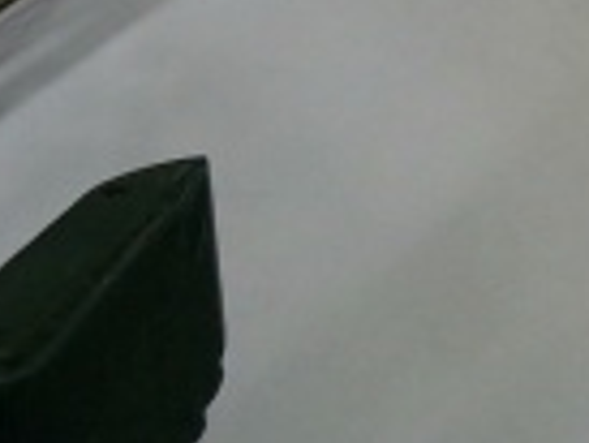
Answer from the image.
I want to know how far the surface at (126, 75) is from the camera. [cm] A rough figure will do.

23 cm

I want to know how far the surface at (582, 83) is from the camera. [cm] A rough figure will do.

22 cm

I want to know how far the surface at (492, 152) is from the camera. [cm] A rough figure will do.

21 cm

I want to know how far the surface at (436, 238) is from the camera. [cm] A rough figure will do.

21 cm

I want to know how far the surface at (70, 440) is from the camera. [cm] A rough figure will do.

8 cm

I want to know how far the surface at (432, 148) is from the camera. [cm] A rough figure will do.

22 cm

